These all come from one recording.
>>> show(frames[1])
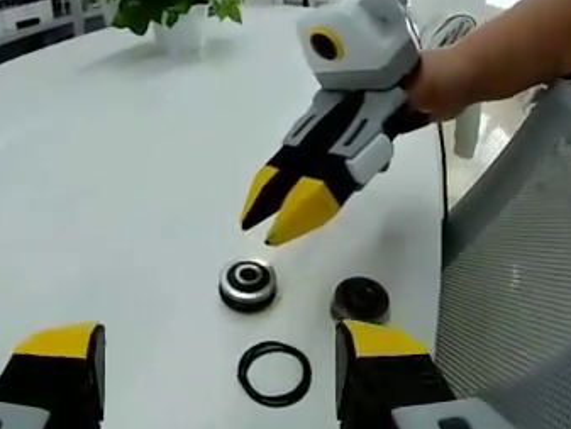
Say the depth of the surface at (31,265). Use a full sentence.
The camera is separated from the surface at (31,265) by 260 millimeters.

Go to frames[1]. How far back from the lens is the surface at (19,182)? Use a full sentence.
Along the camera's viewing axis, the surface at (19,182) is 349 millimeters out.

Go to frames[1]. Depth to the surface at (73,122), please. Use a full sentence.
The surface at (73,122) lies at roughly 481 millimeters from the camera.

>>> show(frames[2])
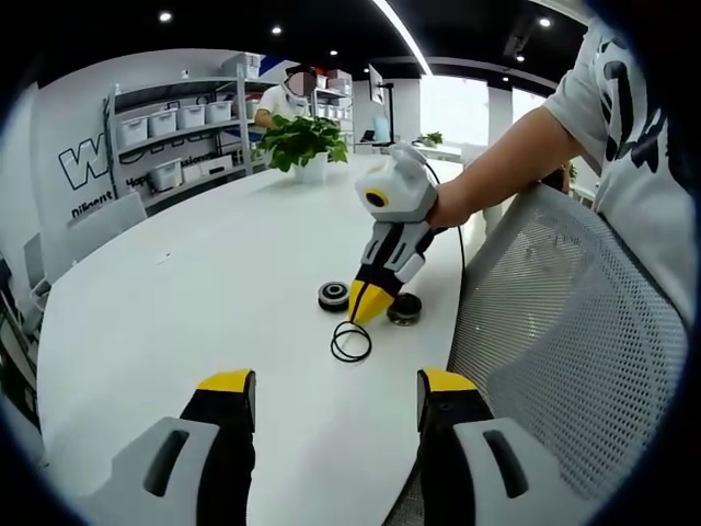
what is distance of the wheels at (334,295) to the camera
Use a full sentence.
The camera's distance to the wheels at (334,295) comes out to 284 millimeters.

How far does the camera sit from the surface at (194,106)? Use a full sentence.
Measured from the camera, the surface at (194,106) is 1458 millimeters away.

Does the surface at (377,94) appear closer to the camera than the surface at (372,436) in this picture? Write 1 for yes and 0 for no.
0

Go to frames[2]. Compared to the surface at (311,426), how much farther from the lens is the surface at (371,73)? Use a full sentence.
Measured from the camera, the surface at (371,73) sits behind the surface at (311,426) by 1355 millimeters.

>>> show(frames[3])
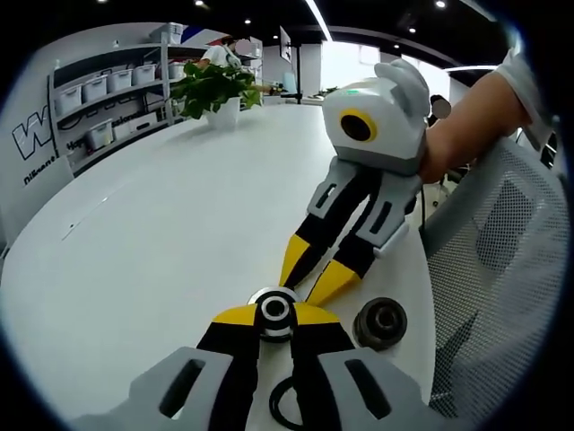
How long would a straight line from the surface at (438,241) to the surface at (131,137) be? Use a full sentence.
In the real scene, the surface at (438,241) and the surface at (131,137) are separated by 2503 millimeters, point to point.

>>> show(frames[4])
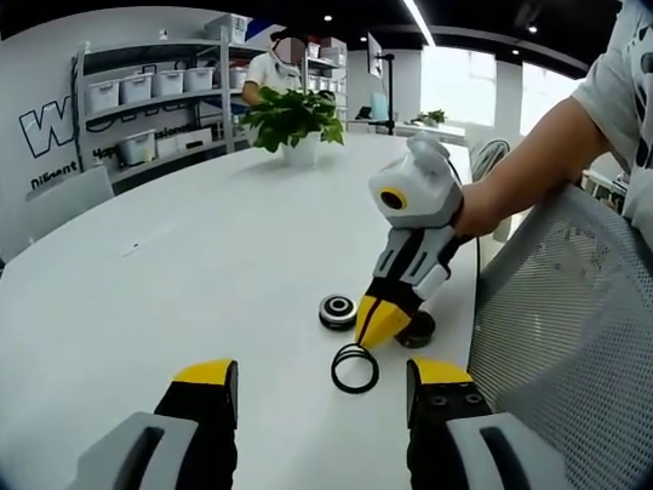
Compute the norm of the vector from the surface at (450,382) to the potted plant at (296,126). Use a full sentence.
Between the surface at (450,382) and the potted plant at (296,126), the distance is 882 millimeters.

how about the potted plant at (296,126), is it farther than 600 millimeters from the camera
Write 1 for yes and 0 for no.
1

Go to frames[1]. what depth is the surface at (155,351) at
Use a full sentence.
The z-distance from the camera to the surface at (155,351) is 223 millimeters.

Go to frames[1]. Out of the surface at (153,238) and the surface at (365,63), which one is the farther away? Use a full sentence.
Comparing the surface at (365,63) and the surface at (153,238), the more distant object is the surface at (153,238).

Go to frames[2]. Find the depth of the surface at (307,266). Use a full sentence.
The camera is separated from the surface at (307,266) by 375 millimeters.

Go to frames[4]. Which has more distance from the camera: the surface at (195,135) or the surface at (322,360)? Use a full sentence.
Checking the surface at (322,360) against the surface at (195,135), the farther from the camera turns out to be the surface at (195,135).

